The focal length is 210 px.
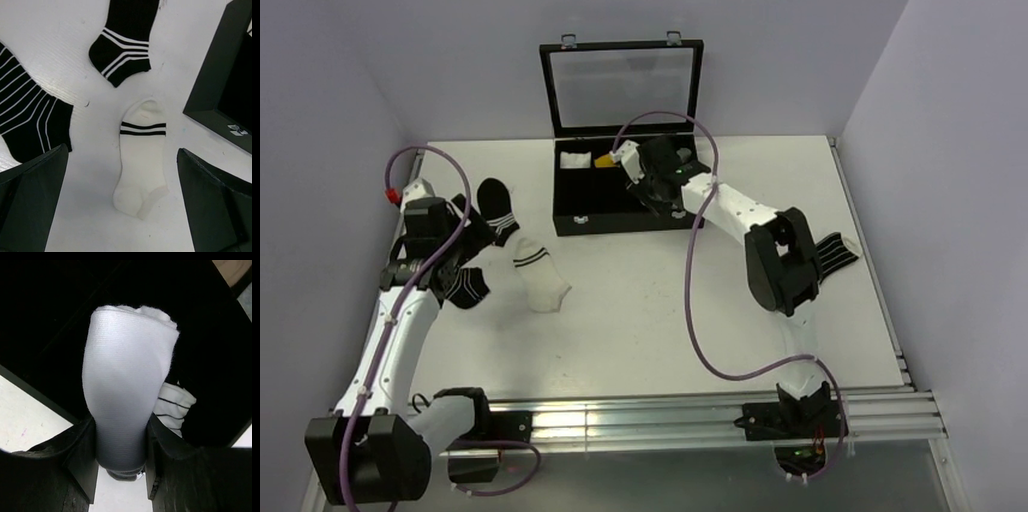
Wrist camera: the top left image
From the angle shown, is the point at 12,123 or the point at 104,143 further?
the point at 104,143

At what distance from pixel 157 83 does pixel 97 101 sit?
0.352 feet

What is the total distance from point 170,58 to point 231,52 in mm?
96

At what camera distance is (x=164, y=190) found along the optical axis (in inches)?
13.70

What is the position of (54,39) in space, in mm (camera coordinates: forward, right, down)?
(290, -101, -122)

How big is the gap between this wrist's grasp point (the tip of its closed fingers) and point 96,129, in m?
0.169

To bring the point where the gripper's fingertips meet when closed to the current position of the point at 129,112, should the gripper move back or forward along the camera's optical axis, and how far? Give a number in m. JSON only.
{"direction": "forward", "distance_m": 0.170}

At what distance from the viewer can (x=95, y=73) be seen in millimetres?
311

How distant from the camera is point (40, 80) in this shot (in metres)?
0.285

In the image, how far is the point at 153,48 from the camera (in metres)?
0.343

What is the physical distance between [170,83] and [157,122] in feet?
0.243

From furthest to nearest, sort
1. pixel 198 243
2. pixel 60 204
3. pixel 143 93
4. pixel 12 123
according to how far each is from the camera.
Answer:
1. pixel 143 93
2. pixel 60 204
3. pixel 12 123
4. pixel 198 243

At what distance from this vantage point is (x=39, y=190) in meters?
0.104

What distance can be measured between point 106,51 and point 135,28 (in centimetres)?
6.4

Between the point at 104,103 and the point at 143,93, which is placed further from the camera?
the point at 143,93

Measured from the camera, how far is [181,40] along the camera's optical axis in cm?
36.1

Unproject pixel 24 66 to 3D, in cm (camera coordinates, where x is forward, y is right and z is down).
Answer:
(27.8, -13.7, -8.0)

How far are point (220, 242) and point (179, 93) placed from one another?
1.007ft

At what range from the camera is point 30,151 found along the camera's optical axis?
277 millimetres

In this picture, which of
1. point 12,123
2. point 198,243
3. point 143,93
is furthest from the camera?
point 143,93

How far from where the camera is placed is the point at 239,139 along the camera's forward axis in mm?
364

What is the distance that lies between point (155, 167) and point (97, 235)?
13.9cm

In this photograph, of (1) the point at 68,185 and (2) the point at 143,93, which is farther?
(2) the point at 143,93

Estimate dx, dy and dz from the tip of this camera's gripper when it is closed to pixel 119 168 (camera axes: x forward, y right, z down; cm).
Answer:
(17.6, -0.7, 4.8)

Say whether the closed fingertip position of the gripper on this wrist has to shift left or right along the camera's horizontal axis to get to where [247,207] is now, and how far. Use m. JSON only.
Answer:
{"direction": "right", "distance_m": 0.039}

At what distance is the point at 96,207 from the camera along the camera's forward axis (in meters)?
0.313

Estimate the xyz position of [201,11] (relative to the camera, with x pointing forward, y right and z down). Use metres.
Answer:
(0.374, 0.139, -0.212)
